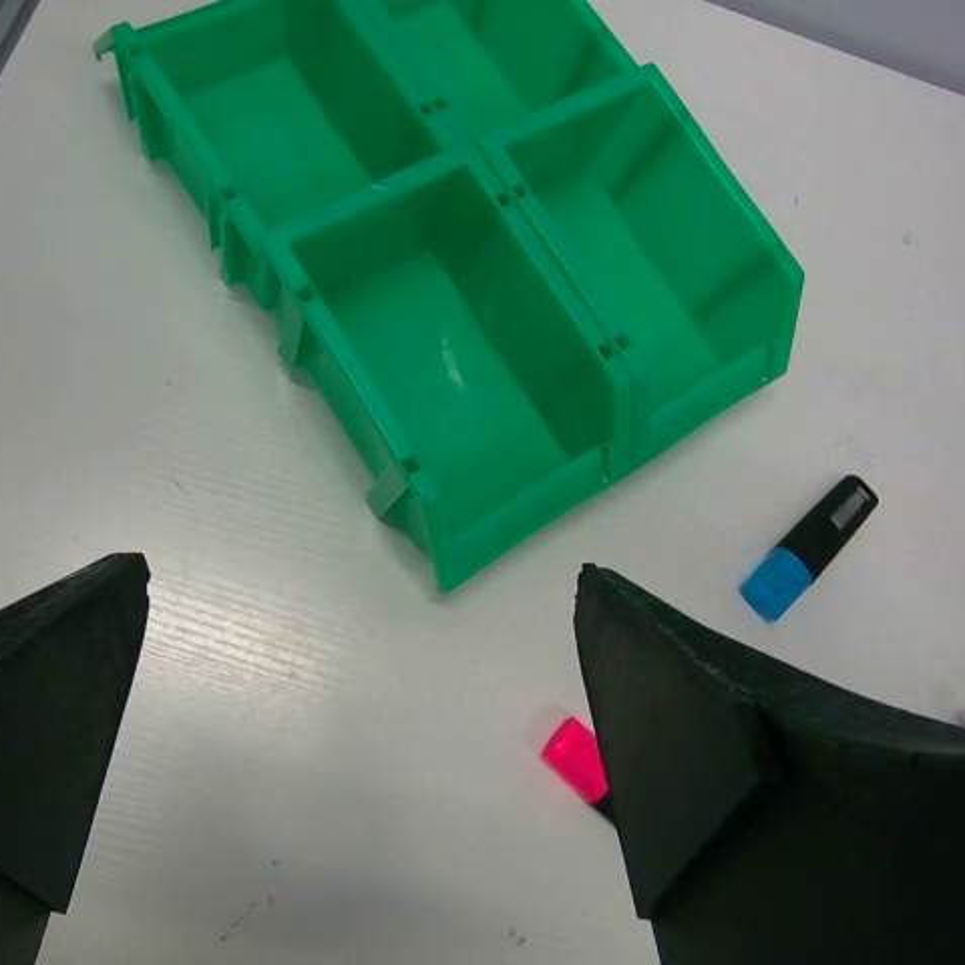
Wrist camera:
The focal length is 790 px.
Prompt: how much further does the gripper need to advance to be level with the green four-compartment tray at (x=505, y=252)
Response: Something like 25.4 centimetres.

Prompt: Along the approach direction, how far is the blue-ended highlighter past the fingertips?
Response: 16.2 centimetres along the approach axis.

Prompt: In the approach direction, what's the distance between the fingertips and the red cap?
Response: Roughly 6.0 centimetres ahead of the tips.

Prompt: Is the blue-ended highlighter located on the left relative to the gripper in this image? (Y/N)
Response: N

